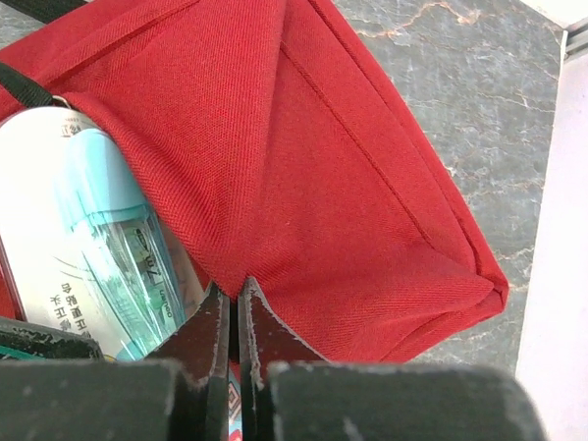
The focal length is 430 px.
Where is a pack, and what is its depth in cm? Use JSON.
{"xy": [77, 247], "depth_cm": 14.1}
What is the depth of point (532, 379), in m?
0.43
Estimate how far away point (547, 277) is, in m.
0.45
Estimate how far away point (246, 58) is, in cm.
20.2
